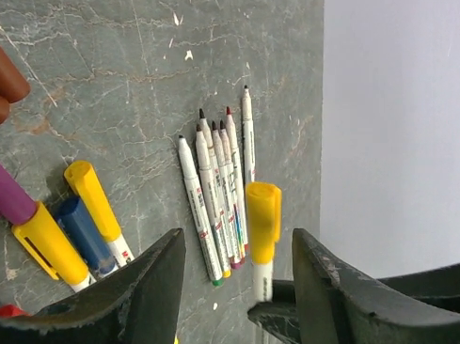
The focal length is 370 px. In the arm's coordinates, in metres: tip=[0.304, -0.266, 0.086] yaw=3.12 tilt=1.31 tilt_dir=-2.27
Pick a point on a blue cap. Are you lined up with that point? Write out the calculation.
Blue cap: pixel (72, 216)
Going straight down, the gripper lands at: (237, 234)
Error right in the picture ≈ -0.020 m
Error up in the picture ≈ 0.007 m
Picture right, in the arm's axes = (cos(yaw), sin(yaw)) = (cos(3.12), sin(3.12)) = (-1.000, 0.022)
Picture up, in the arm's axes = (-sin(yaw), cos(yaw)) = (-0.022, -1.000)
Move = error right * picture right + error up * picture up = -0.020 * (-1.000, 0.022) + 0.007 * (-0.022, -1.000) = (0.020, -0.007) m
New position = tip + move = (0.304, -0.266) + (0.020, -0.007) = (0.324, -0.273) m
Distance to move = sqrt(0.020^2 + (-0.007)^2) = 0.021 m
Lined up (within 0.02 m)? 0.021 >= 0.02, so no
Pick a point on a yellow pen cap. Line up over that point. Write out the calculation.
Yellow pen cap: pixel (39, 235)
Going straight down, the gripper lands at: (237, 234)
Error right in the picture ≈ -0.035 m
Error up in the picture ≈ 0.000 m
Picture right, in the arm's axes = (cos(yaw), sin(yaw)) = (cos(3.12), sin(3.12)) = (-1.000, 0.022)
Picture up, in the arm's axes = (-sin(yaw), cos(yaw)) = (-0.022, -1.000)
Move = error right * picture right + error up * picture up = -0.035 * (-1.000, 0.022) + 0.000 * (-0.022, -1.000) = (0.035, -0.001) m
New position = tip + move = (0.304, -0.266) + (0.035, -0.001) = (0.339, -0.267) m
Distance to move = sqrt(0.035^2 + (-0.001)^2) = 0.035 m
Lined up already (within 0.02 m)? 0.035 >= 0.02, so no
